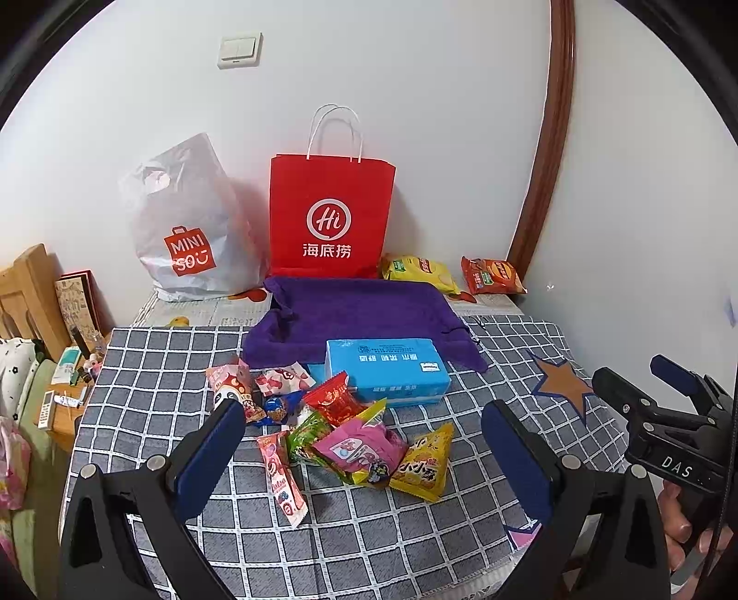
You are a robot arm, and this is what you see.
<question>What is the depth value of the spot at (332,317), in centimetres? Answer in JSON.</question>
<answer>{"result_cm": 51.7}</answer>
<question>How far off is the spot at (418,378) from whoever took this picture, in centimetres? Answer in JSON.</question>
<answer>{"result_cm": 35.2}</answer>
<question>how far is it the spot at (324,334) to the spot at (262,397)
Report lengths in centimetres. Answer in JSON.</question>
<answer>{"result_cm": 16.9}</answer>
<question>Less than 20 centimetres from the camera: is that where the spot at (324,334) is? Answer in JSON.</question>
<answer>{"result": false}</answer>
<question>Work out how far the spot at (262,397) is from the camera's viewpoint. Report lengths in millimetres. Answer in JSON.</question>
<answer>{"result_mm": 338}</answer>
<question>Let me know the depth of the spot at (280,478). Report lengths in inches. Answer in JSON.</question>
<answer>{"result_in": 9.6}</answer>
